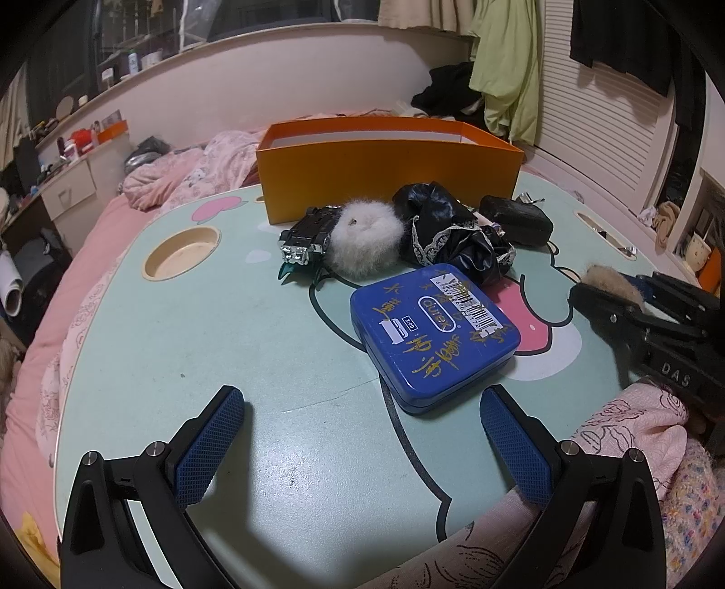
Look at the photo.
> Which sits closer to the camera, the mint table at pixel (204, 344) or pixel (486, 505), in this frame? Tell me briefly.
Pixel (486, 505) is nearer the lens.
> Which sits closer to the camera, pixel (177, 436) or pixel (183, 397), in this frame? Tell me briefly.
Pixel (177, 436) is nearer the lens.
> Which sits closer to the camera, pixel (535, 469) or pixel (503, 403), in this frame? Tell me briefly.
Pixel (535, 469) is nearer the lens.
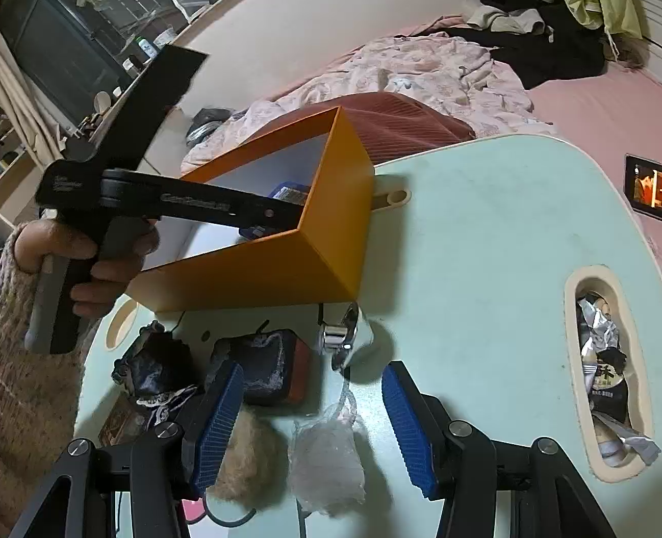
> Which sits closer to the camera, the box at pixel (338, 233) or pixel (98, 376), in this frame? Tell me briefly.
The box at pixel (338, 233) is nearer the lens.
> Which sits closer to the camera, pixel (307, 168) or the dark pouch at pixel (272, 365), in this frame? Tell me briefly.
The dark pouch at pixel (272, 365) is nearer the lens.
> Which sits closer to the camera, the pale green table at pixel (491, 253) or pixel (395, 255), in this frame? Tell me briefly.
The pale green table at pixel (491, 253) is nearer the lens.
